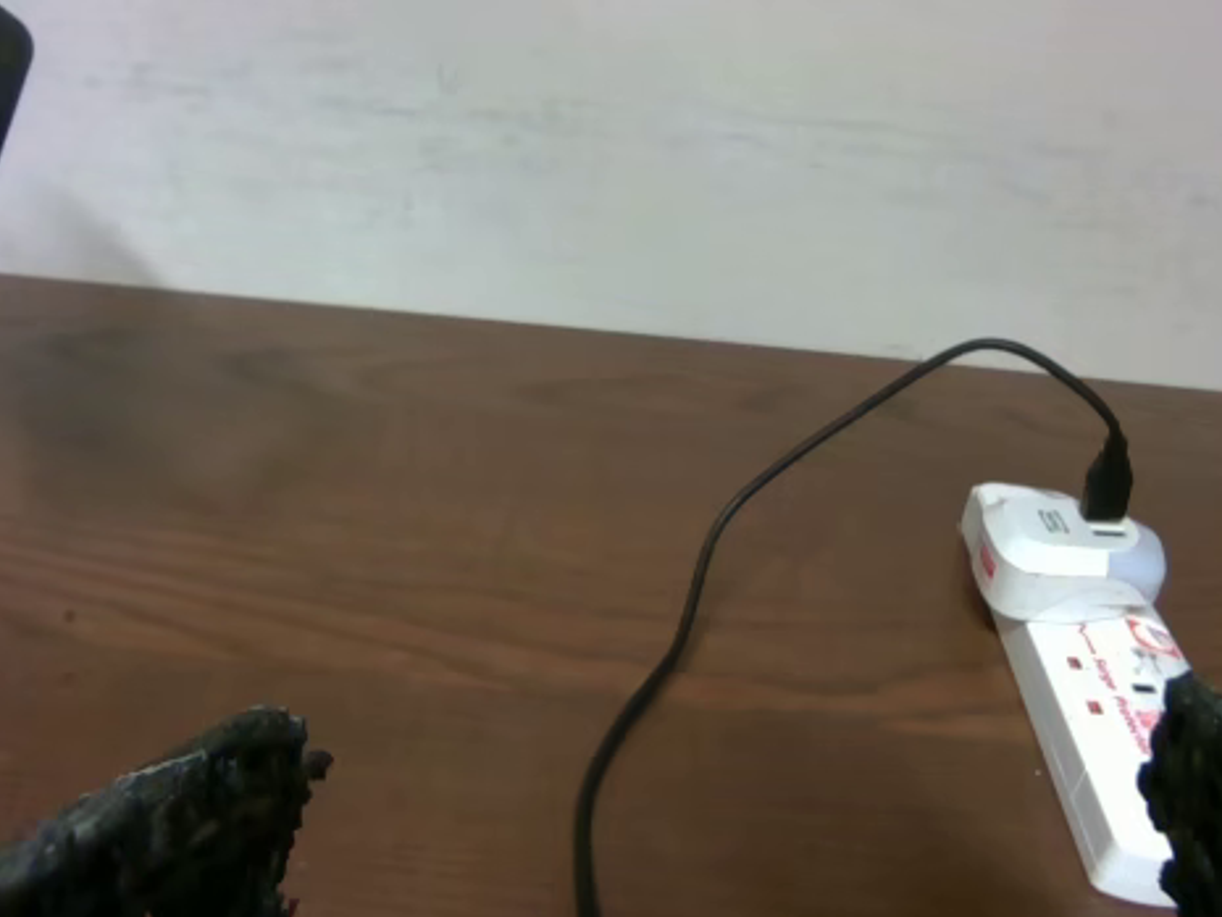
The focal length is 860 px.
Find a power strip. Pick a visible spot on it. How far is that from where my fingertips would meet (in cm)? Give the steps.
Where the fingertips would meet: pixel (699, 782), depth: about 9.5 cm
Power strip: pixel (1068, 574), depth: about 33.8 cm
Ahead = object depth - fingertip depth = 33.8 - 9.5 = 24.3 cm
Right of the fingertips: about 14.6 cm
Down from the fingertips: about 0.7 cm
Total distance = sqrt(ahead^2 + right^2 + down^2) = sqrt(24.3^2 + 14.6^2 + 0.7^2) = 28.4 cm
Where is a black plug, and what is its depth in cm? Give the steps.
Position in the image: (1110, 476)
Edge pixels: (1101, 521), (1119, 431)
Apparent size = sqrt((1119 - 1101)^2 + (521 - 431)^2) = 92 px
Actual size: about 4.0 cm
Depth = focal length * actual size / apparent size = 860 * 4.0 / 92 = 37.4 cm
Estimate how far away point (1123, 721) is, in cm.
29.3
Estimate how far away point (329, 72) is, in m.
0.544
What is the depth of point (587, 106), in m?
0.546
